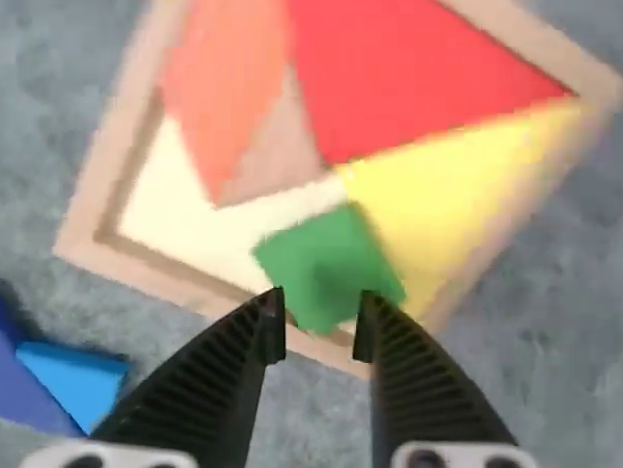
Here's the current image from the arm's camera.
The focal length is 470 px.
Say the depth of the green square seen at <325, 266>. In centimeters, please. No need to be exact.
about 14 cm
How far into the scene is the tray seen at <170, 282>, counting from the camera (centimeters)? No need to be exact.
about 15 cm
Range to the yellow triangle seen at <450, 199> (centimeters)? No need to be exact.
about 14 cm
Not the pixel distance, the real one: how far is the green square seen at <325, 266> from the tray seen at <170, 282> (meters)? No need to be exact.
about 0.05 m
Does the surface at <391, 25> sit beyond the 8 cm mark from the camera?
yes
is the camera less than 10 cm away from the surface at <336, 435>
no
